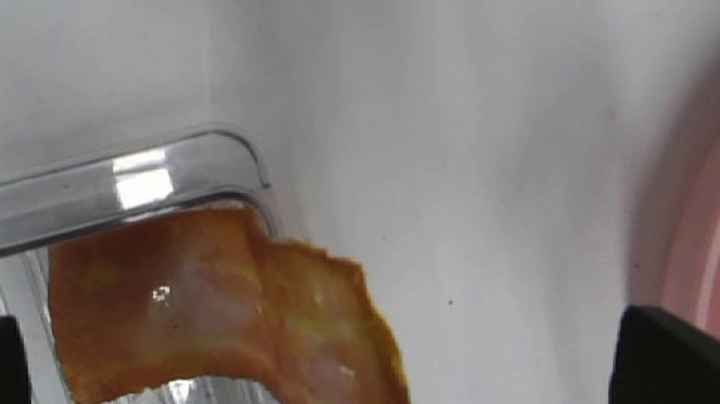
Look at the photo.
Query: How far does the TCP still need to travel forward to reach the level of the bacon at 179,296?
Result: Looks like 6.3 cm.
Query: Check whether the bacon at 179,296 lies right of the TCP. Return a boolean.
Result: false
